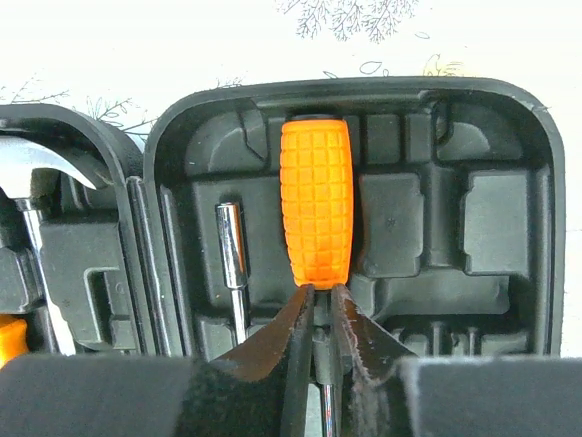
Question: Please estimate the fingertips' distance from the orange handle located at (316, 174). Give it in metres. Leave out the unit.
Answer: 0.045

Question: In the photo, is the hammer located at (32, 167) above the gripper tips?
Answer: yes

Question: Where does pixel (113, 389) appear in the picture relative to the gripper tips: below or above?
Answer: below

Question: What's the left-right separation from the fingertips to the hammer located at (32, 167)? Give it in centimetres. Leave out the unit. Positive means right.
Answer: -11.7

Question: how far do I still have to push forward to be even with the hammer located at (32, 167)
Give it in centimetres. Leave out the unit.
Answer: 4.2

